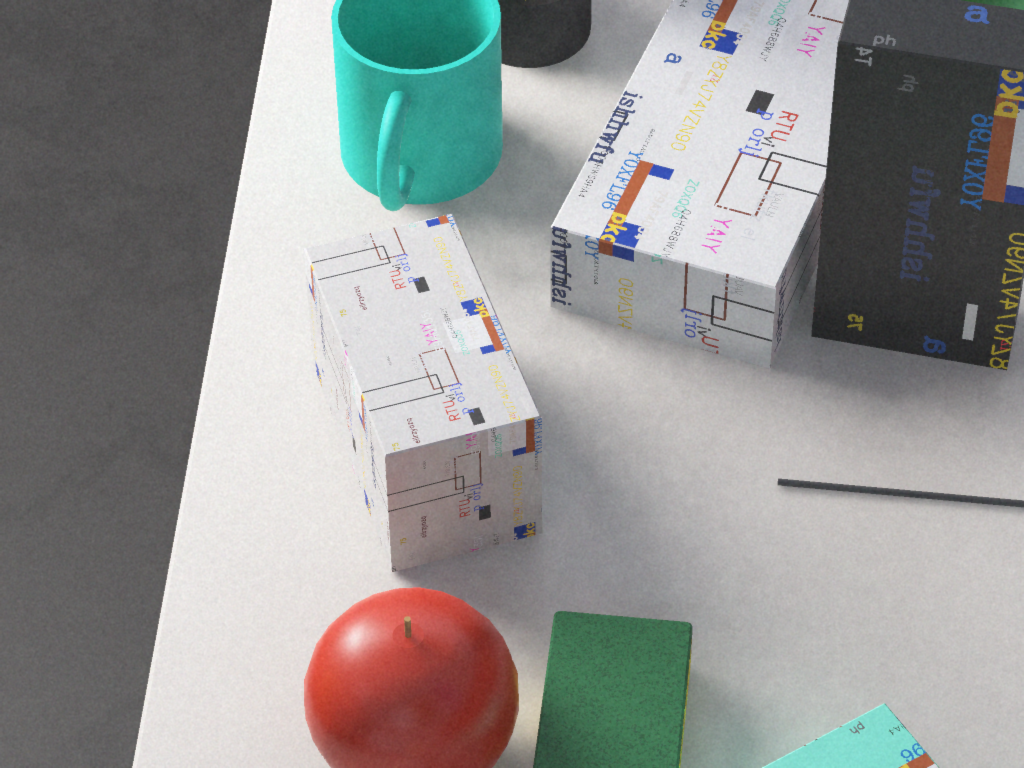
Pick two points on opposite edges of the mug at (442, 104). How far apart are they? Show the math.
Physical span ≈ 7.5 cm
Edges: (337, 106), (501, 103)
Apparent span = √((501 - 337)² + (106 - 103)²) = 164 px
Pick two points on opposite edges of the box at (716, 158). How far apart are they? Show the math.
Physical span ≈ 10.3 cm
Edges: (604, 127), (823, 188)
Apparent span = √((823 - 604)² + (188 - 127)²) = 227 px
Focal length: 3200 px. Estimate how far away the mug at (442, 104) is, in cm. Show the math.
Distance from the camera = focal length · physical span / apparent span = 3200 · 7.5 / 164 = 146.3 cm
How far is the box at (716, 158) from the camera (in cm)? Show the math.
Distance from the camera = focal length · physical span / apparent span = 3200 · 10.3 / 227 = 145.2 cm
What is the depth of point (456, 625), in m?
1.223
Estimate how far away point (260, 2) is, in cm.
256.1
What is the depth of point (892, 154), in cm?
132.6
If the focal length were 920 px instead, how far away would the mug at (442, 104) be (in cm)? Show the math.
Distance from the camera = focal length · physical span / apparent span = 920 · 7.5 / 164 = 42.1 cm
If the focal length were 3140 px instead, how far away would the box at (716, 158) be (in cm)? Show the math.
Distance from the camera = focal length · physical span / apparent span = 3140 · 10.3 / 227 = 142.5 cm
